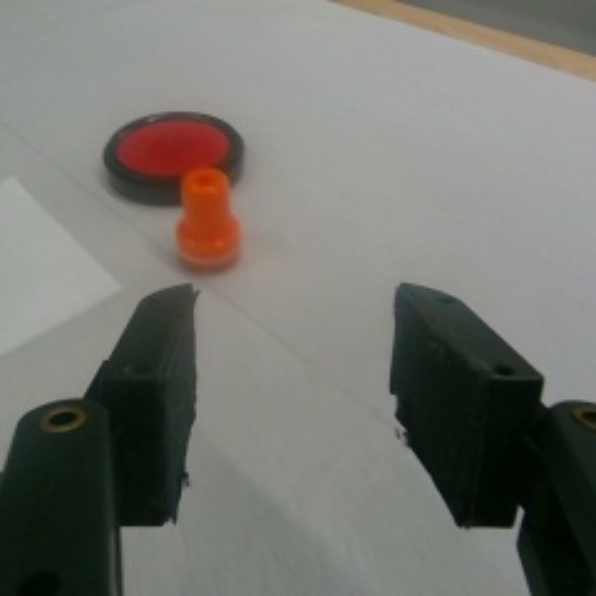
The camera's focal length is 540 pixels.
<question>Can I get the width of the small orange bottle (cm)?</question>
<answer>2.0 centimeters.</answer>
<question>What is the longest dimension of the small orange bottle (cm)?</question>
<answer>3.9 centimeters.</answer>
